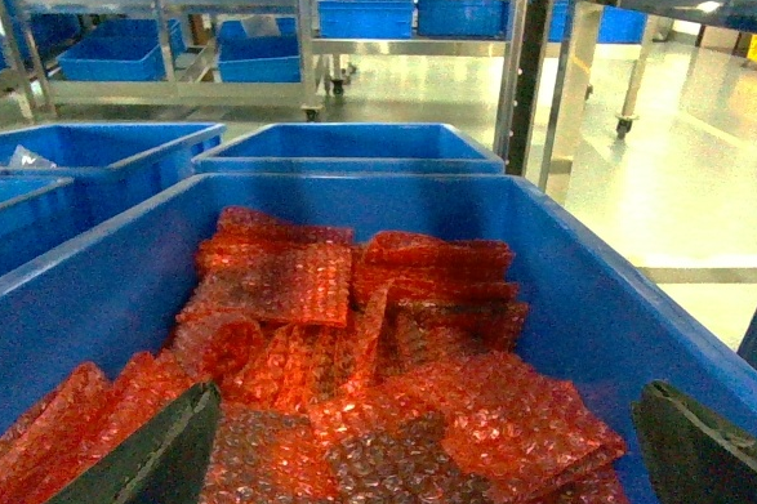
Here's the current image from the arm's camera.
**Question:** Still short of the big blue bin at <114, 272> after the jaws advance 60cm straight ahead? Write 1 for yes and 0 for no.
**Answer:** 0

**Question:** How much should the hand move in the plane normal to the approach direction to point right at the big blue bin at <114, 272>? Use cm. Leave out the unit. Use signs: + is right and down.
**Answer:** (-20, 11)

